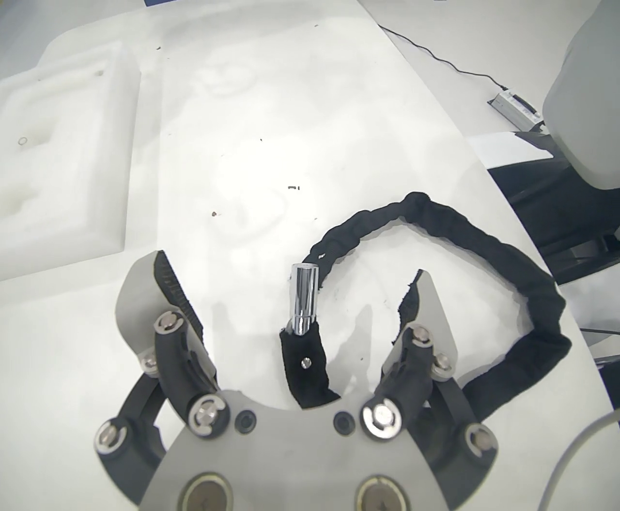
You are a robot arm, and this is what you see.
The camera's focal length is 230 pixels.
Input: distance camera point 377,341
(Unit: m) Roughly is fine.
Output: 0.18 metres.
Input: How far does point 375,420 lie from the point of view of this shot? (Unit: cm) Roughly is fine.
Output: 6 centimetres.
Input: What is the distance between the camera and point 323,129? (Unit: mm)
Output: 263 millimetres.
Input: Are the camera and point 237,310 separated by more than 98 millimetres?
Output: Yes.
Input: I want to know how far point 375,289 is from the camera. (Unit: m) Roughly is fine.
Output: 0.19 metres.
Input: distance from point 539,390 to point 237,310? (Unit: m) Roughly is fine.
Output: 0.24 metres.
